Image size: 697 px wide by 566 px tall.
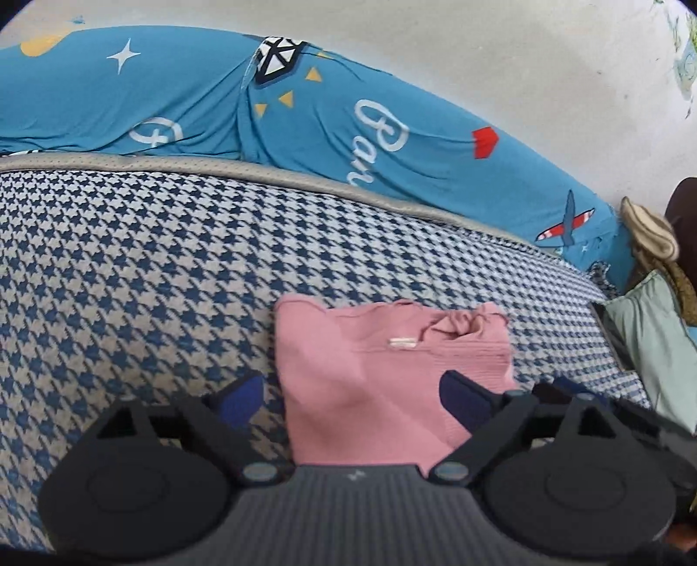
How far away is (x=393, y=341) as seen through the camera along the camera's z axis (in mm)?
256

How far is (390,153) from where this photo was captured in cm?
40.8

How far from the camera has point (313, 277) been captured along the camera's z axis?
300 millimetres

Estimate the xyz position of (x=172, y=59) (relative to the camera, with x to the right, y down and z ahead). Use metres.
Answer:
(-0.219, -0.282, 0.256)

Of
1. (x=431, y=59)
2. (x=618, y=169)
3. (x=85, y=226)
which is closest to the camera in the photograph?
(x=85, y=226)

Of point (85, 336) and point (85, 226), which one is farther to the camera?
point (85, 226)

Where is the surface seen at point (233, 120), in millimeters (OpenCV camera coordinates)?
(-147, -211, 324)

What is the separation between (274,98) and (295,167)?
96mm

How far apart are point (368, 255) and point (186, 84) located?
305mm

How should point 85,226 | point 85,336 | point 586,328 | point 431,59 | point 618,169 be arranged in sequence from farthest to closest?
point 618,169
point 586,328
point 431,59
point 85,226
point 85,336

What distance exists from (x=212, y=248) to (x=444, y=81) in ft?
1.420

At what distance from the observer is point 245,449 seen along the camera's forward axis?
2.61 inches

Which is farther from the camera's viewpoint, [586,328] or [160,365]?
[586,328]

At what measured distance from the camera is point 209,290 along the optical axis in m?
0.244

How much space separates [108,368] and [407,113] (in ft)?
1.438

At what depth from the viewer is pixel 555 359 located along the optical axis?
1.213 ft

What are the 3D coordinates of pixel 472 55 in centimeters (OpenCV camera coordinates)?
(18.8, -39.1, 38.9)

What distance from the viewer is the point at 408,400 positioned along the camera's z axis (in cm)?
22.9

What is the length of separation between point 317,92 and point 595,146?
0.611 metres

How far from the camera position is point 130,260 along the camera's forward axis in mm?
226

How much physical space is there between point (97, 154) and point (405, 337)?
1.371 feet

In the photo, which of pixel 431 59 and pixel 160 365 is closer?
pixel 160 365

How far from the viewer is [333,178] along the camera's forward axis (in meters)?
0.410
